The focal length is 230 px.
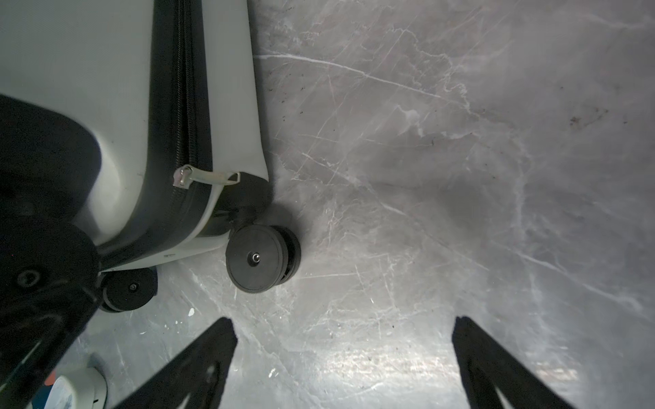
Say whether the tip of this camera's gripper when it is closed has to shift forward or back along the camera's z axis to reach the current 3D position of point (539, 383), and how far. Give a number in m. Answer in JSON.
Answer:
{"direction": "back", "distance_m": 0.033}

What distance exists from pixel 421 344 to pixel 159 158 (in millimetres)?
220

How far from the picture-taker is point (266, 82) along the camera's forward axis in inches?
11.42

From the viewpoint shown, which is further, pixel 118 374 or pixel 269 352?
pixel 118 374

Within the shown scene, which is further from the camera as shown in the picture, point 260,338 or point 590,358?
point 260,338

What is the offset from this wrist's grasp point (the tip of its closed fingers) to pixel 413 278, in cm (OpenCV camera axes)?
(5.8, 1.0, 9.0)

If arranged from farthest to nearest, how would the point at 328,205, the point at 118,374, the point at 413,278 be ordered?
the point at 118,374, the point at 328,205, the point at 413,278

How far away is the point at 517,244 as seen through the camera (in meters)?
0.157

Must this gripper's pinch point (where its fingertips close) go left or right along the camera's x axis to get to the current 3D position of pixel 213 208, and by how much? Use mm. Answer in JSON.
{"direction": "left", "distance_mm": 101}

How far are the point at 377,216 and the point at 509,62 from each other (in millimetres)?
149

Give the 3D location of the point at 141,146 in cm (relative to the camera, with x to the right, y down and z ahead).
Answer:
(-12.1, -2.9, 13.7)

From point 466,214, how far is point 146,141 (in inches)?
8.66

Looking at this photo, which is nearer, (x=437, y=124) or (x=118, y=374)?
(x=437, y=124)

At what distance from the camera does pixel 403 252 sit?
7.49 inches

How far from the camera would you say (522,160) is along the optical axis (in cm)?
16.1

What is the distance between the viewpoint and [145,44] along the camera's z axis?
0.477 feet

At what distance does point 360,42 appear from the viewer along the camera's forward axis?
0.234 metres

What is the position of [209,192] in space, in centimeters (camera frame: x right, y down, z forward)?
(-9.7, -0.4, 16.7)

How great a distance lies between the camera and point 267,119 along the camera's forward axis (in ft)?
0.921

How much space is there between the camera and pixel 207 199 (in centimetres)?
16.7

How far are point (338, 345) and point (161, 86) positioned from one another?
231 mm

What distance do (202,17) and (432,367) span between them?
326mm

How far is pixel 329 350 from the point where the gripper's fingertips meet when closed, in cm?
14.1

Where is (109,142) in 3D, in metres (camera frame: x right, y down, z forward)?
(-0.131, -0.029, 0.128)

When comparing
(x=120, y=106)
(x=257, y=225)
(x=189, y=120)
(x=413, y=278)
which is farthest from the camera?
(x=257, y=225)

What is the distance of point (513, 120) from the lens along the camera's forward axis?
16.7 centimetres

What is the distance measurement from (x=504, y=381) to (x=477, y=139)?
0.512 feet
